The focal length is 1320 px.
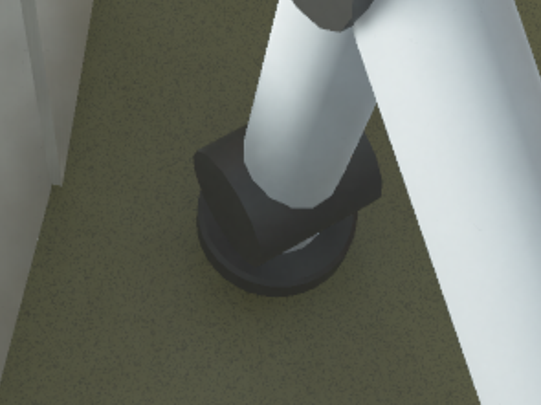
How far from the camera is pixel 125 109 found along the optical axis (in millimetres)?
1151

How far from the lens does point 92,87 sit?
3.792 ft

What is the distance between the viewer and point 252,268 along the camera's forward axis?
107.0 cm

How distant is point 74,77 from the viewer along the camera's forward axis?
3.633 feet

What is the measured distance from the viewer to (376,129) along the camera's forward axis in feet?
3.825

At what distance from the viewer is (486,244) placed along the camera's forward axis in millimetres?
616

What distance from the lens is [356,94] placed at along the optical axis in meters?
0.797

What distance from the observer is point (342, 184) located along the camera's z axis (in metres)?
0.993

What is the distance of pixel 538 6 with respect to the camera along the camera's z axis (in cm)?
122.7
